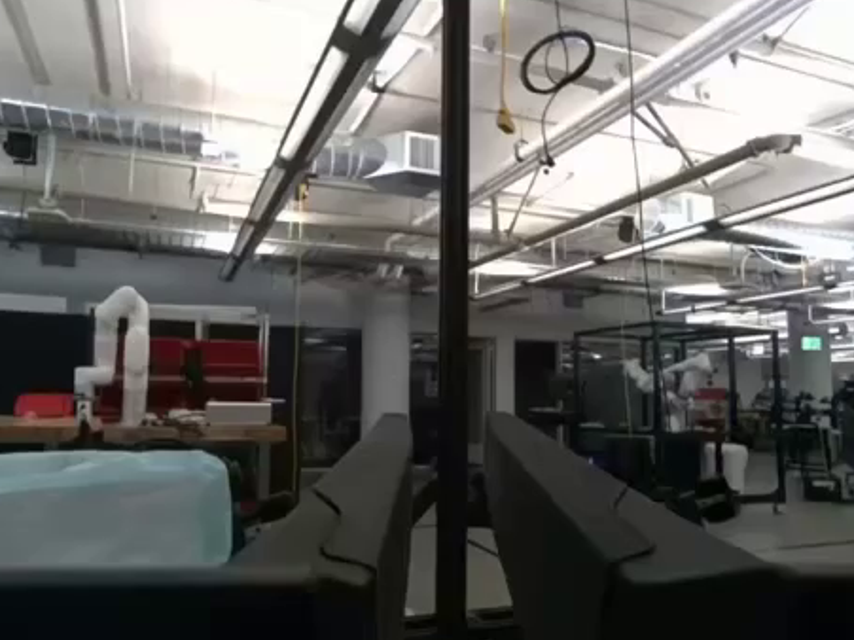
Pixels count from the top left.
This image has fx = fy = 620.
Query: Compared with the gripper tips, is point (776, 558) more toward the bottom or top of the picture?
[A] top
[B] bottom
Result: B
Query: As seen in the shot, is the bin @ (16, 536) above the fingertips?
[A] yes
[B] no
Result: B
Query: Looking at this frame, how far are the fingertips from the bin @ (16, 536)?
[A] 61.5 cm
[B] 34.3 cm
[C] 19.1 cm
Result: B
